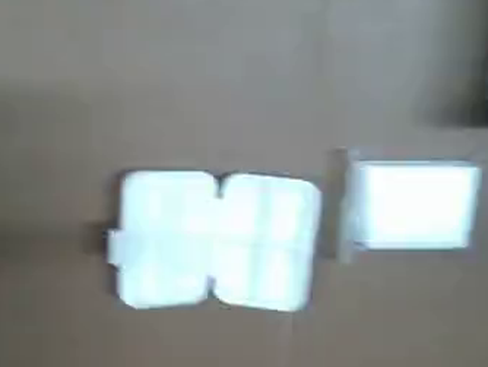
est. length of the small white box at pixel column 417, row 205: 10 centimeters
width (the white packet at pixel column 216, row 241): 11 centimeters
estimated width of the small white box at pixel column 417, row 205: 7 centimeters
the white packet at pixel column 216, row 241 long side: 17 centimeters
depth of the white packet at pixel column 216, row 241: 46 centimeters
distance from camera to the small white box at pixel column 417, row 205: 45 centimeters
